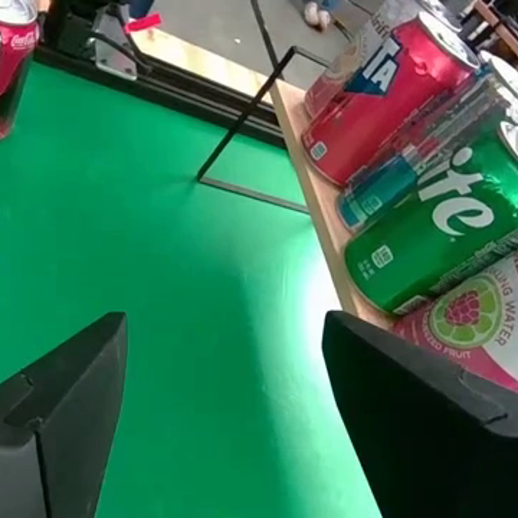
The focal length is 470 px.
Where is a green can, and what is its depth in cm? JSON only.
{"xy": [489, 199], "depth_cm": 23.3}
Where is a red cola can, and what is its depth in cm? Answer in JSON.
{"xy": [422, 62], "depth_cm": 30.4}
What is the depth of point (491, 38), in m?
3.149
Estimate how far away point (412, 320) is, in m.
0.280
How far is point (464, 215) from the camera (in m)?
0.243
